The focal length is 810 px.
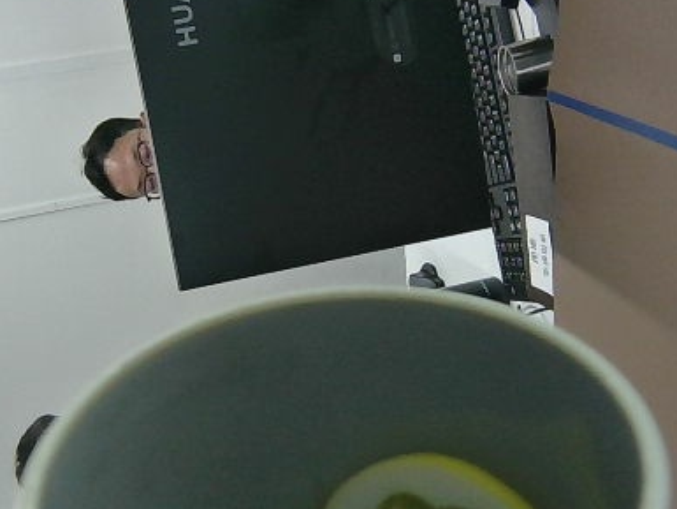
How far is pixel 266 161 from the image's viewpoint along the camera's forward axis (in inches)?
29.42

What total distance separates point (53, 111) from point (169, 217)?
184.8 centimetres

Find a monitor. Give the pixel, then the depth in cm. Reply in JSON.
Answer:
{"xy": [294, 34], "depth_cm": 75.3}

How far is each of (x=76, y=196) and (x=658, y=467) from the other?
2515mm

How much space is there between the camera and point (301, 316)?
14.5 cm

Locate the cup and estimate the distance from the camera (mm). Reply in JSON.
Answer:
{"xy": [259, 457], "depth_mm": 150}

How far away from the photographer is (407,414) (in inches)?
5.93

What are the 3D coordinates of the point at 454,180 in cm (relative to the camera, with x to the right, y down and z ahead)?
(11.4, -7.3, 80.3)

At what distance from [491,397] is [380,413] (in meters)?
0.021

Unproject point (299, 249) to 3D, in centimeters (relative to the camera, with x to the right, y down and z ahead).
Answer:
(-3.6, -0.5, 75.9)

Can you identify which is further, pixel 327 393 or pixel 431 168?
pixel 431 168

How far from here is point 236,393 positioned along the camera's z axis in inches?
5.79

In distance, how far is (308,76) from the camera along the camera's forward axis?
2.484 ft

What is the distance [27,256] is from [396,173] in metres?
1.981

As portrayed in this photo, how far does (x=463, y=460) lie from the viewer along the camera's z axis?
15.1cm

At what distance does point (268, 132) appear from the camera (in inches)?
29.41

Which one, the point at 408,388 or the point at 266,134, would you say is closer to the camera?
the point at 408,388

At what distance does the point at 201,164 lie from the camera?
73.1 cm

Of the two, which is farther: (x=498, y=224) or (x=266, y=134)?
(x=498, y=224)
